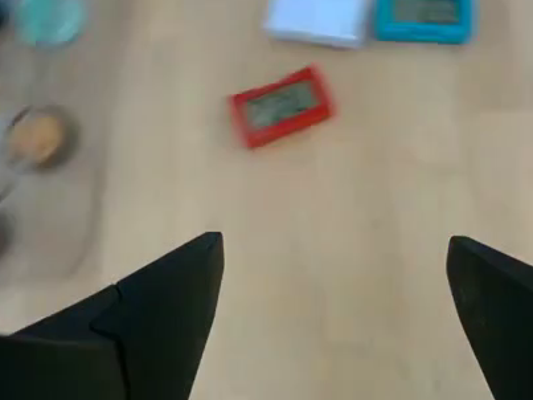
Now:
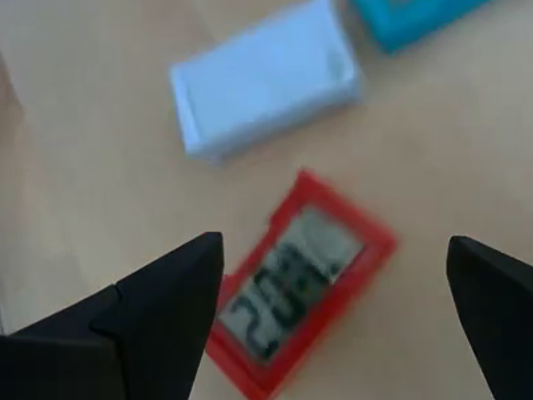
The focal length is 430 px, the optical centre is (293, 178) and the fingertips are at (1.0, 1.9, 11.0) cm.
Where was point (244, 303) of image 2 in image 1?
[258, 103]
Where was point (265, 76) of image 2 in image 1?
[319, 15]
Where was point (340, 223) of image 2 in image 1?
[315, 94]
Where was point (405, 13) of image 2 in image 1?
[393, 26]
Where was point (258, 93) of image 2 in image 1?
[311, 20]
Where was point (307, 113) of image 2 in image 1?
[327, 43]
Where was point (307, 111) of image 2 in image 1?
[328, 42]
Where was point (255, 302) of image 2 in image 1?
[264, 105]
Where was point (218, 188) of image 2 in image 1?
[265, 52]
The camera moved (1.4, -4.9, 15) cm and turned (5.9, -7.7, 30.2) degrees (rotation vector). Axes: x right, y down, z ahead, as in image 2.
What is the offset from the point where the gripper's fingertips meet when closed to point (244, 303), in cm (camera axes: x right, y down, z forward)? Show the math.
Match in image 1: (258, 103)
Lens distortion: small
With the camera's turn undone = (258, 103) rotated by (-5.9, 7.7, -30.2) degrees = (292, 159)
Shift in y = 159 - 303 = -144 px
Pixels from centre = 159 - 178 = -19 px
Depth = (focal length * move down - pixels from centre * move ahead) / shift = (430 * (-4.9) - (-19) * 15) / (-144) = (-2107 - (-285)) / (-144) = -1822 / (-144) = 12.7 cm
Right of the camera = (x - centre x) * depth / focal length = (244 - 293) * 12.7 / 430 = -1.4 cm
Down from the camera = (y - centre y) * depth / focal length = (303 - 178) * 12.7 / 430 = 3.7 cm
From the fingertips = (right, down, depth) - fingertips = (-1.4, 3.7, 12.7) - (1.0, 1.9, 11.0) = (-2.4, 1.8, 1.7) cm
Between the fingers? no
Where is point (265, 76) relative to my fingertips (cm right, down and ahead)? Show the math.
Match in image 1: (319, 15)
Lens distortion: small
With the camera's turn undone = (319, 15) rotated by (-5.9, 7.7, -30.2) degrees = (301, 56)
Shift in x = 301 - 265 = 36 px
Pixels from centre = 301 - 293 = 8 px
Depth = (focal length * move right - pixels from centre * move ahead) / shift = (430 * 1.4 - 8 * 15) / 36 = (602 - 120) / 36 = 482 / 36 = 13.4 cm
Right of the camera = (x - centre x) * depth / focal length = (265 - 293) * 13.4 / 430 = -0.9 cm
Down from the camera = (y - centre y) * depth / focal length = (76 - 178) * 13.4 / 430 = -3.2 cm
From the fingertips = (right, down, depth) - fingertips = (-0.9, -3.2, 13.4) - (1.0, 1.9, 11.0) = (-1.9, -5.1, 2.4) cm
Between the fingers? no
